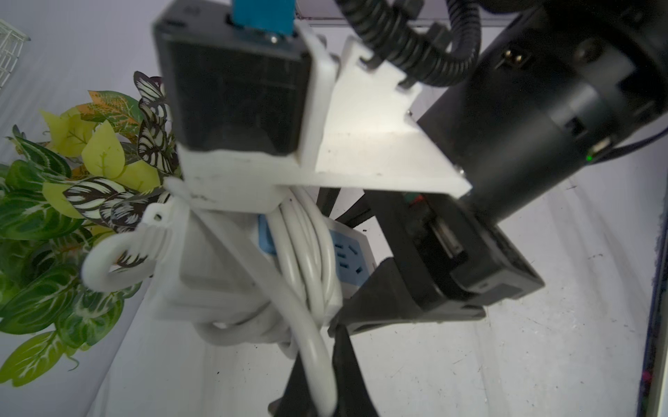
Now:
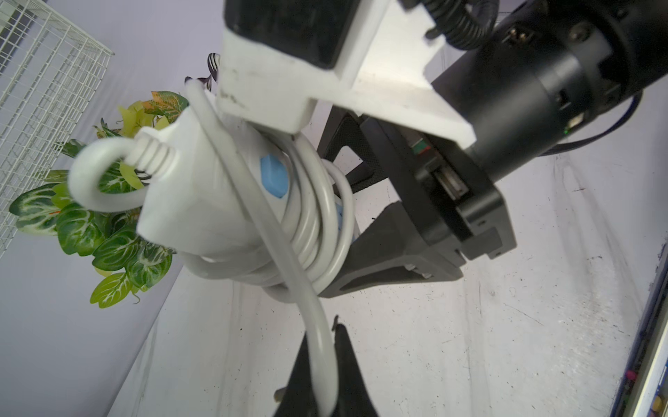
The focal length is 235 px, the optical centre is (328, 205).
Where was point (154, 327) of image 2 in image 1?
[105, 381]
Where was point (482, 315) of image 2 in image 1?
[492, 328]
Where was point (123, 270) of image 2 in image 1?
[52, 328]
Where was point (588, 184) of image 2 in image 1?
[579, 181]
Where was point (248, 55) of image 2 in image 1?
moved
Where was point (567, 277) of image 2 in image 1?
[572, 278]
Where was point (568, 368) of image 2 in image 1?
[586, 376]
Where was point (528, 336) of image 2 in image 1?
[542, 345]
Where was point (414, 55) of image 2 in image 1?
moved
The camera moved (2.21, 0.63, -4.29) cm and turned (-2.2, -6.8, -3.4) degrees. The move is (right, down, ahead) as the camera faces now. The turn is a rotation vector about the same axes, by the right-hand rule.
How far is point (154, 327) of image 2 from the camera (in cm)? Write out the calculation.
In image 1: (105, 381)
Lens distortion: small, but non-square pixels can throw off triangulation
Depth ≈ 55.7 cm
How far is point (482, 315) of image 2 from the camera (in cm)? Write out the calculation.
In image 1: (492, 328)
Lens distortion: small, but non-square pixels can throw off triangulation
Depth ≈ 31.3 cm
